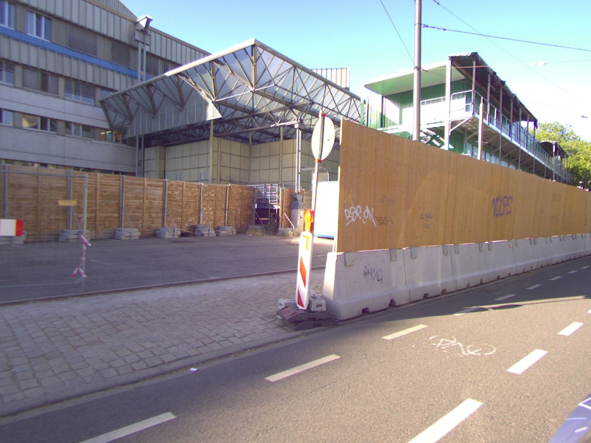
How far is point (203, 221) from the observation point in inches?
739

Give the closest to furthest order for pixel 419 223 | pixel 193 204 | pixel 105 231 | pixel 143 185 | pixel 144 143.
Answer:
pixel 419 223 → pixel 105 231 → pixel 143 185 → pixel 193 204 → pixel 144 143

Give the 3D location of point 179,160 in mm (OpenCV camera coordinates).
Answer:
(-8545, -4314, 27614)

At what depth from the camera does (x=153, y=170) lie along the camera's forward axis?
94.3 feet

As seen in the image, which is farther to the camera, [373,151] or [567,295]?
[567,295]

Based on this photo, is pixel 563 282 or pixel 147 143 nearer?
pixel 563 282

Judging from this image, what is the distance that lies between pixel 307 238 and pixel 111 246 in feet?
30.2

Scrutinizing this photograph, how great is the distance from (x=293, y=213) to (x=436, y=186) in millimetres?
13256

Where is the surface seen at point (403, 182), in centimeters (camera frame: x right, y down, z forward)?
(203, -71, 709)

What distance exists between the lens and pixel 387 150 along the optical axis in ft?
21.8

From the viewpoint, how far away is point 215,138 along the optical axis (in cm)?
2472

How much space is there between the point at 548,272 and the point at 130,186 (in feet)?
50.6

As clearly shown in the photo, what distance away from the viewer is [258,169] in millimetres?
26813

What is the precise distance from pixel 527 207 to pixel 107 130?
27.8m

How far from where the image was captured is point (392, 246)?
693 centimetres

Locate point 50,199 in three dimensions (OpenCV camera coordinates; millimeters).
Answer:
(-8728, -758, 13257)

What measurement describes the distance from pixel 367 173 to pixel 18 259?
8.41 meters

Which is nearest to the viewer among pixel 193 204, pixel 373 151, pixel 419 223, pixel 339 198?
pixel 339 198

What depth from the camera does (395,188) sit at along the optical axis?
6.92 metres

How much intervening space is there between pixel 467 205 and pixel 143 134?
26666mm

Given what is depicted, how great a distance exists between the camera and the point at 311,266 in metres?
5.47

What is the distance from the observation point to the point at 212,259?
1077cm

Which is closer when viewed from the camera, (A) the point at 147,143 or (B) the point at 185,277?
(B) the point at 185,277
